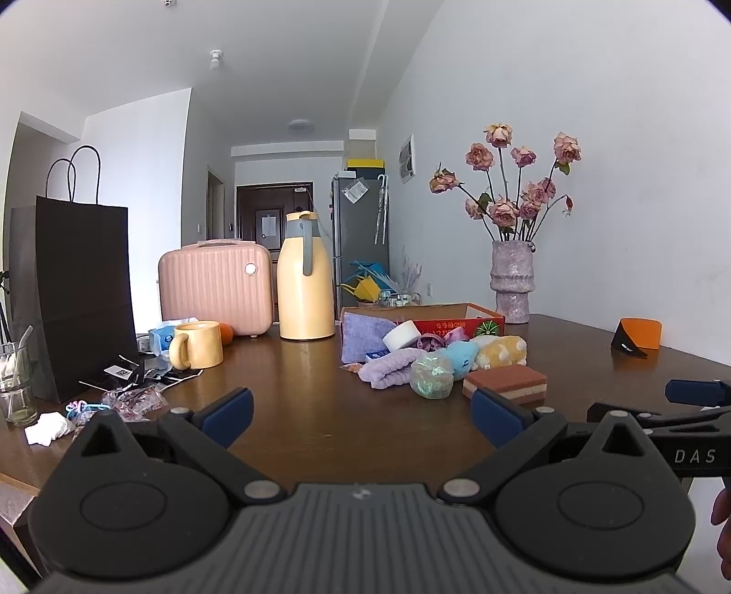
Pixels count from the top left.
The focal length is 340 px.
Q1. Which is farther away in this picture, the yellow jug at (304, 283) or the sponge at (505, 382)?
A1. the yellow jug

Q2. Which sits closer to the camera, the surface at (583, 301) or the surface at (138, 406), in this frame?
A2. the surface at (138, 406)

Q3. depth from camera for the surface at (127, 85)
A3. 2.110 metres

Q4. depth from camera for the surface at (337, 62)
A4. 2.456 metres

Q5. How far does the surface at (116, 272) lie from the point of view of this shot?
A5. 0.537 metres

